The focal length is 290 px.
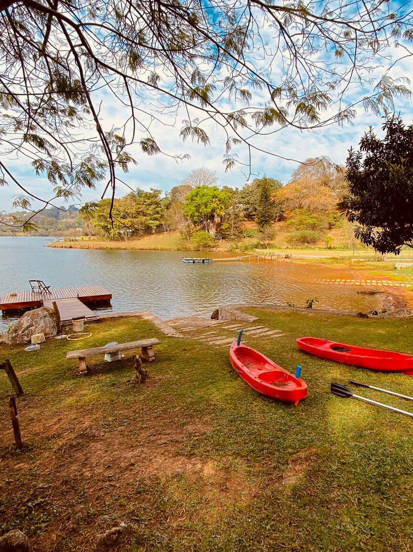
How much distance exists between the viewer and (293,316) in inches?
431

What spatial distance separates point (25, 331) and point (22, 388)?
14.6 feet

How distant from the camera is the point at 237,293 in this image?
20153 mm

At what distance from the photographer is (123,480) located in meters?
3.16

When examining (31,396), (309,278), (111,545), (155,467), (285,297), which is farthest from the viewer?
(309,278)

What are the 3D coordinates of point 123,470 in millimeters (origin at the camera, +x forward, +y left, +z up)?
(3340, 950, -2270)

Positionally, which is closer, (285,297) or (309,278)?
(285,297)

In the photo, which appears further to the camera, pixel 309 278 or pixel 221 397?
pixel 309 278

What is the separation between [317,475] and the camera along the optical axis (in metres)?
3.02

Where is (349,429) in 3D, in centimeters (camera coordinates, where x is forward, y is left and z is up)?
(379, -200, -213)

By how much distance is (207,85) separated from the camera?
12.3 ft

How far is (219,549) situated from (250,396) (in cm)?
258

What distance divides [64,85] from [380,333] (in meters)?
9.14

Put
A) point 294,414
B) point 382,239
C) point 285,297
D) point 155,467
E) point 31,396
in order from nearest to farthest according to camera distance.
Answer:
point 155,467
point 294,414
point 31,396
point 382,239
point 285,297

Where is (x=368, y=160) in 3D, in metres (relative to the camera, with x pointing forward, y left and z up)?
(9.40, -5.42, 3.81)

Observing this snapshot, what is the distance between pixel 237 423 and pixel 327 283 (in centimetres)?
2072

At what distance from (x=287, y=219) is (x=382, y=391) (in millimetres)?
55067

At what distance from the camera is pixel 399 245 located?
9595 mm

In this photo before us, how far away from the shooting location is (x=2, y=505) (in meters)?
2.88

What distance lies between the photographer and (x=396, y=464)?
310cm

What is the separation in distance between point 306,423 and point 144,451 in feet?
7.41

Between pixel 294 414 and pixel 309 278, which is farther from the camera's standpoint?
pixel 309 278

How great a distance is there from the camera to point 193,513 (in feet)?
8.81
